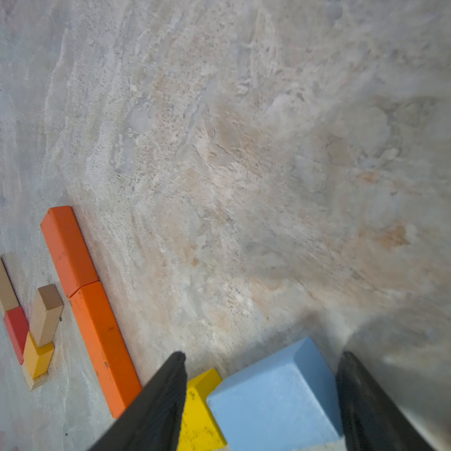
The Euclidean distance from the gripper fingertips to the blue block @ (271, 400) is 1.2 centimetres.
